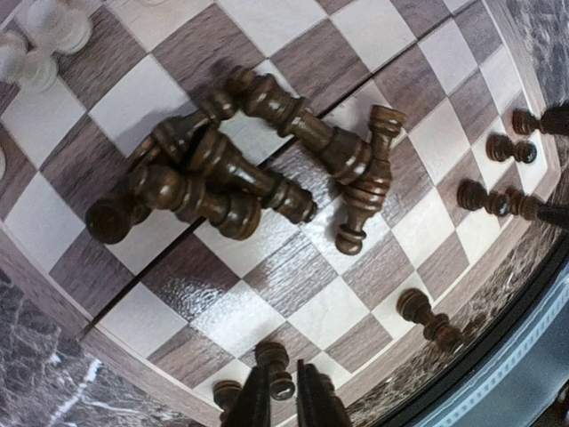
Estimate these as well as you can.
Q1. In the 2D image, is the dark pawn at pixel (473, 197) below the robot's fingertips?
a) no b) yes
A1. a

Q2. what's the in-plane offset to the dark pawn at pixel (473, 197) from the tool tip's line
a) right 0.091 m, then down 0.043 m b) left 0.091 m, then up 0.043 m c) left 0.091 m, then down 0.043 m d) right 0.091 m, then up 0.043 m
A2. d

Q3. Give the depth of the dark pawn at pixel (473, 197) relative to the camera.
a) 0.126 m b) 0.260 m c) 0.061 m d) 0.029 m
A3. a

